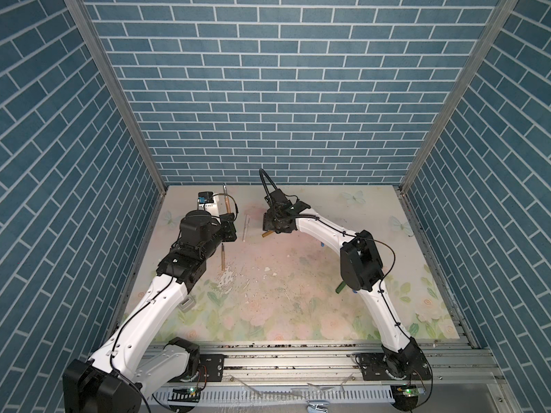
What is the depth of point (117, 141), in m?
0.926
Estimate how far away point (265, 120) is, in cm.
99.7
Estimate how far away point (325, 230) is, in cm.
67.0
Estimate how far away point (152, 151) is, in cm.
111.0
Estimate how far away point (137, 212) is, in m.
1.045
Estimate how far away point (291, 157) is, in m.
1.133
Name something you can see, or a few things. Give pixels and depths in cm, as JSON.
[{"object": "green pen cap", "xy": [339, 288], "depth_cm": 91.1}]
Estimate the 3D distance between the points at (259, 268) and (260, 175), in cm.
36.4
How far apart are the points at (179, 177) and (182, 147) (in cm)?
18.0
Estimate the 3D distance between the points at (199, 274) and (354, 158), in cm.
86.9
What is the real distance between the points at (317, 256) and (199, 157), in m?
0.672
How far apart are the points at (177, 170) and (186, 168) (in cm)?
4.8
